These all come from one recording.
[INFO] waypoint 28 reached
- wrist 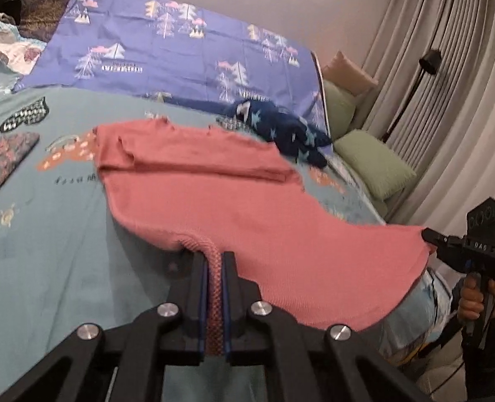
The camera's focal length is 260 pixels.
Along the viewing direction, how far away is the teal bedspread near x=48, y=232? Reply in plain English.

About 22.8 cm from the camera.

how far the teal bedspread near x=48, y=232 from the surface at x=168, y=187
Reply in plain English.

16.8 cm

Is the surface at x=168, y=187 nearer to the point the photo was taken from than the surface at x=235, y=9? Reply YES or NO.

YES.

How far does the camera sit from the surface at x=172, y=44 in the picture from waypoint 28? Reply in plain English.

98.2 cm, roughly.

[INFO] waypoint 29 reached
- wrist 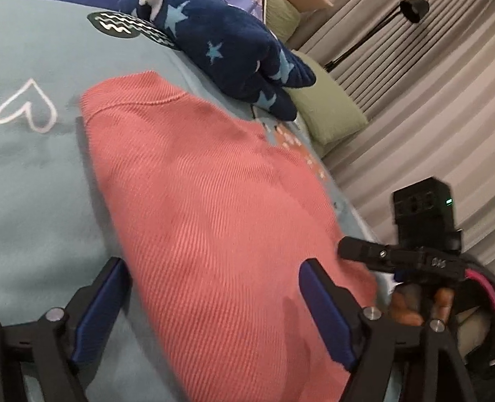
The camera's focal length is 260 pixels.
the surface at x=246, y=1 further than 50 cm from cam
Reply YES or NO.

YES.

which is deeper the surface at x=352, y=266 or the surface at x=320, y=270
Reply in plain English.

My answer is the surface at x=352, y=266.

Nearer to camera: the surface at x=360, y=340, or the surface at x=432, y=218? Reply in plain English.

The surface at x=360, y=340 is the nearer one.

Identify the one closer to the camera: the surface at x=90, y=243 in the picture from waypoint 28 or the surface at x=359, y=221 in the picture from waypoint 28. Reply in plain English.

Should be the surface at x=90, y=243 in the picture from waypoint 28.

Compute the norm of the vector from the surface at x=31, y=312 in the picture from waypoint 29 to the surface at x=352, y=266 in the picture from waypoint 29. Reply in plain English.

Estimated: 23.1 cm.

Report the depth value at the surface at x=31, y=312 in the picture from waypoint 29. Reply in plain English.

Maybe 5.9 cm.

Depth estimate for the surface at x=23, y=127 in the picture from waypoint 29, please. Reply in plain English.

Approximately 9.0 cm.

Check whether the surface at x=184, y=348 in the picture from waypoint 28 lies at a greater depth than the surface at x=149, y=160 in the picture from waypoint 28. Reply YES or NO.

NO.

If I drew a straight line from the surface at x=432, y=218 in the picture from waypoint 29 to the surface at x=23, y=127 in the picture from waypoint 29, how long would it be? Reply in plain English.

About 32.6 cm.

